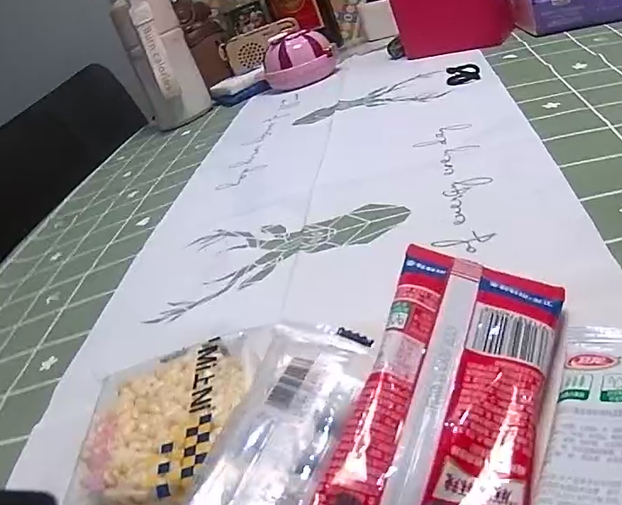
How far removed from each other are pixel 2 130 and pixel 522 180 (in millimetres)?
740

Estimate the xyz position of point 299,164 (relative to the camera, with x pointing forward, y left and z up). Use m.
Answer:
(0.505, 0.010, 0.070)

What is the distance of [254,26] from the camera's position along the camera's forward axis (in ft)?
3.230

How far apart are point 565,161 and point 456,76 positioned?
0.838 feet

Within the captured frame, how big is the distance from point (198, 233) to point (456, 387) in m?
0.308

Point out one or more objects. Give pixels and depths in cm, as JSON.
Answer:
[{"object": "red pack", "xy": [456, 406], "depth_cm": 17.4}, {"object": "pink container", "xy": [299, 58], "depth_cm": 76.2}, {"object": "red box", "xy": [447, 3], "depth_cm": 67.2}]

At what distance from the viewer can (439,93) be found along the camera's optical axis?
0.555 m

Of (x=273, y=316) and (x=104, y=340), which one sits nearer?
(x=273, y=316)

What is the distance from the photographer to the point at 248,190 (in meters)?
0.500

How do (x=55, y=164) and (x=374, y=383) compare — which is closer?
(x=374, y=383)

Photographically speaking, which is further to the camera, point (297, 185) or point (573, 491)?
point (297, 185)

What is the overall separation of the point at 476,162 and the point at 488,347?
9.11 inches

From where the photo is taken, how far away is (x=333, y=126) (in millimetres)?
568

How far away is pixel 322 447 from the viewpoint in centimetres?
17.3

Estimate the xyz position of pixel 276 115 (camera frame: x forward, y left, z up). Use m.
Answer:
(0.695, 0.040, 0.152)

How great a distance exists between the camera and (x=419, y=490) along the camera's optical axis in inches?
6.16

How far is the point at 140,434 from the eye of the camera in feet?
0.753

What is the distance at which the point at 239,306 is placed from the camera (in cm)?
33.5
